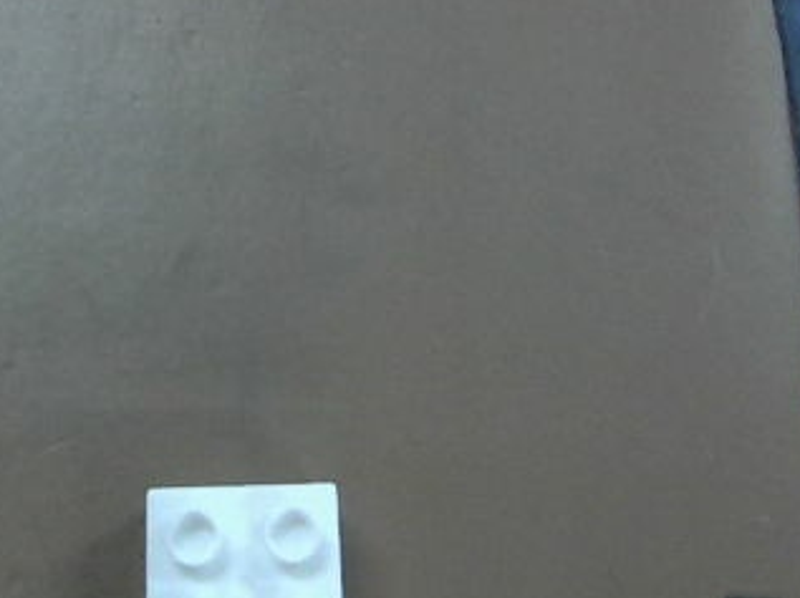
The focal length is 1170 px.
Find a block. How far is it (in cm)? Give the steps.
Position in the image: (246, 558)
Opposite edges: (146, 593), (341, 586)
Size in pixels = √((341 − 146)² + (593 − 586)²) = 195 px
True size ≈ 3.1 cm
Distance = focal length × true size / size in pixels = 1170 × 3.1 / 195 = 18.6 cm
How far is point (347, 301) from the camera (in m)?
0.224
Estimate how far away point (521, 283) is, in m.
0.226
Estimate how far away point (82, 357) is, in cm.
21.9
